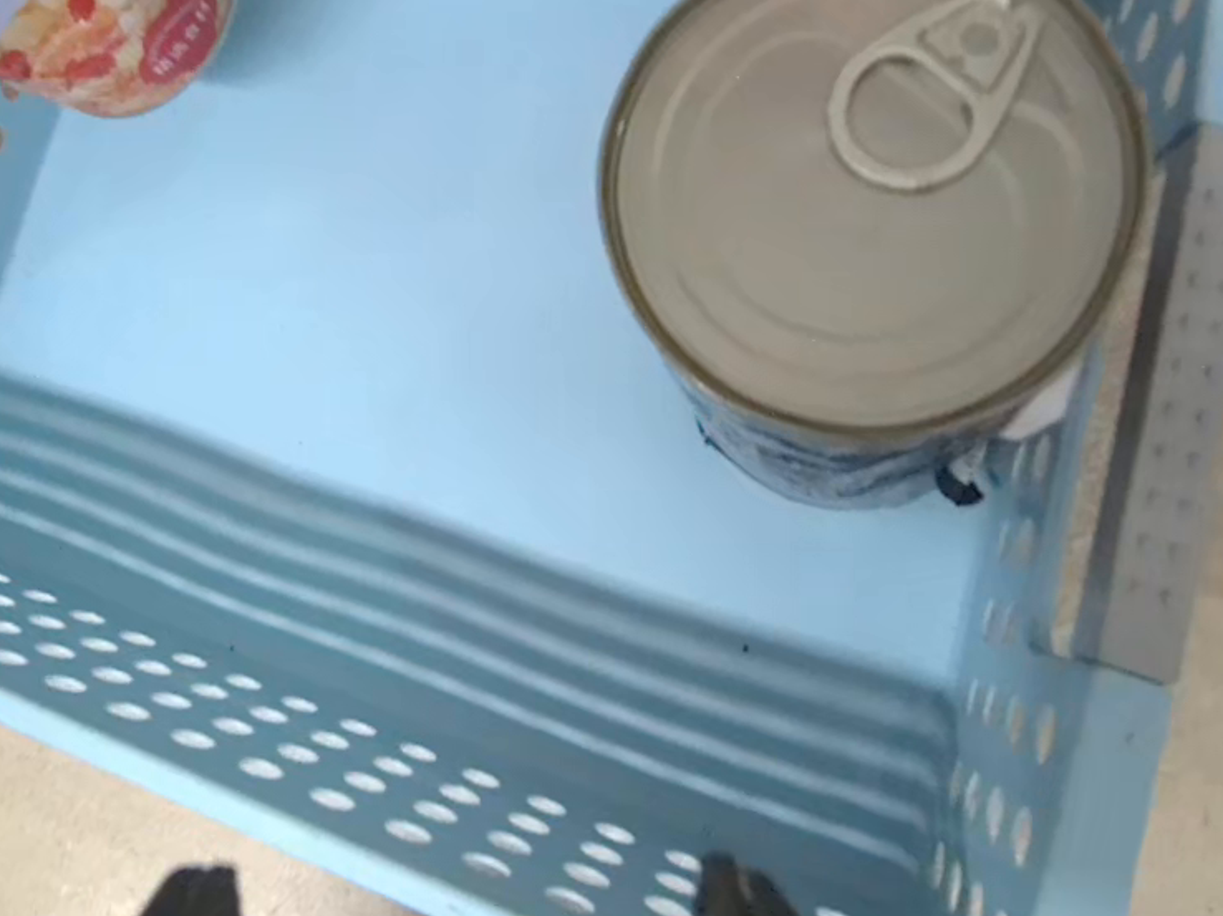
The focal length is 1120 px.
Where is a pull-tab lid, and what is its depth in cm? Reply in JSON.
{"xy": [874, 141], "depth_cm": 16.5}
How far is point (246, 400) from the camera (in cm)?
30.1
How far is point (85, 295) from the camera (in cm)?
32.3
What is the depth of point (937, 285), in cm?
15.7
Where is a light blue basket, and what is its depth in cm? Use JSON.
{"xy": [256, 479], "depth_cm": 29.4}
